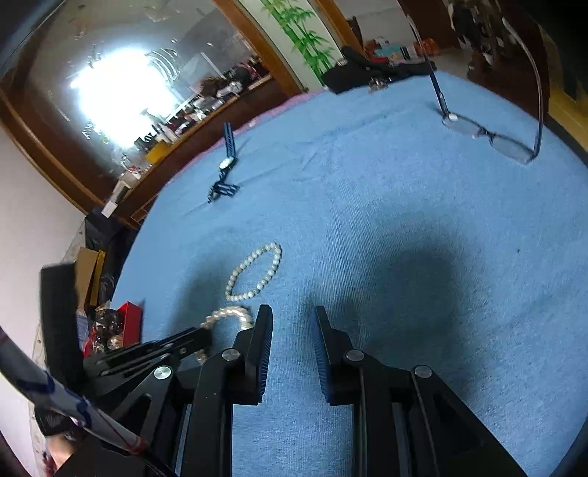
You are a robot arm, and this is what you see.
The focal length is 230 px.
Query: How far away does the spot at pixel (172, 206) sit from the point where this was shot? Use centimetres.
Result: 50.0 cm from the camera.
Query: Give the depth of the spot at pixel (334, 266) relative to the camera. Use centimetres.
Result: Estimated at 18.0 cm.
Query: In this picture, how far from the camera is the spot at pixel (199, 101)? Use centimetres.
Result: It's roughly 67.7 cm from the lens.
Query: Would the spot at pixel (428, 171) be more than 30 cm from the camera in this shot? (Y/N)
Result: N.
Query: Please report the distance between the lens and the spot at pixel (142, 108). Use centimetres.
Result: That's 72.7 cm.
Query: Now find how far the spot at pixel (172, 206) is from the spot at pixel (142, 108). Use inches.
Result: Roughly 28.9 in in a straight line.
